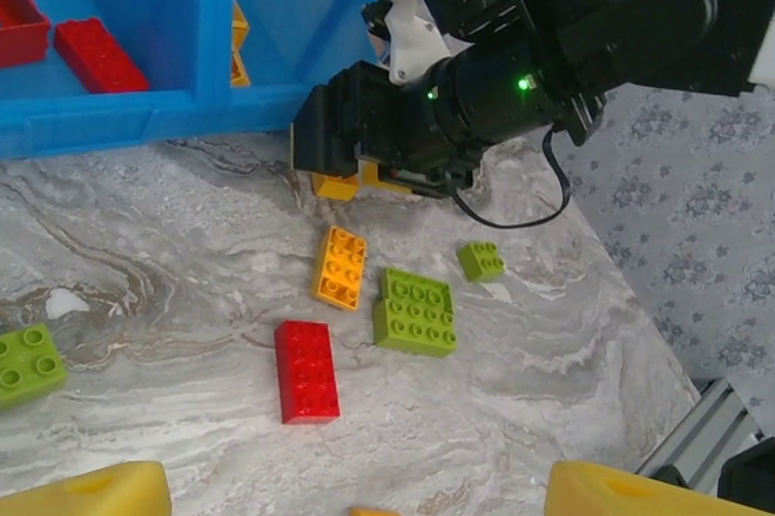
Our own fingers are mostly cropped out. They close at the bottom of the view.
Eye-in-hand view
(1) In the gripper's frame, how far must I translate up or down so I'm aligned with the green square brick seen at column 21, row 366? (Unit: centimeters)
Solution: 7.5 centimeters down
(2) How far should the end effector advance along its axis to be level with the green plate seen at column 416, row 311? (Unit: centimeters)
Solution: 29.4 centimeters
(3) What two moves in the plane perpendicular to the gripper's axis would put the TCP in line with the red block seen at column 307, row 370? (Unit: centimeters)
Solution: 3.0 centimeters to the left, 12.2 centimeters down
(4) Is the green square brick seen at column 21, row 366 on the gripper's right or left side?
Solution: left
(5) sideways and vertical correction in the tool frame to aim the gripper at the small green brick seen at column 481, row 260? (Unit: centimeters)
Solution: 11.2 centimeters to the right, 11.4 centimeters down
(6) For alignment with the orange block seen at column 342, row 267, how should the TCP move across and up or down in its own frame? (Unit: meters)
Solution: 0.010 meters to the left, 0.085 meters down
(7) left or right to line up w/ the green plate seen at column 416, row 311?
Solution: right
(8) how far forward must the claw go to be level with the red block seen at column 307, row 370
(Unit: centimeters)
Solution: 21.7 centimeters
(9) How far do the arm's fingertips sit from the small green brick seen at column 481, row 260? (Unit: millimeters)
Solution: 412 millimeters
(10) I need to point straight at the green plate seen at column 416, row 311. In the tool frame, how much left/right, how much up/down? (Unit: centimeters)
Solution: 4.6 centimeters to the right, 12.1 centimeters down
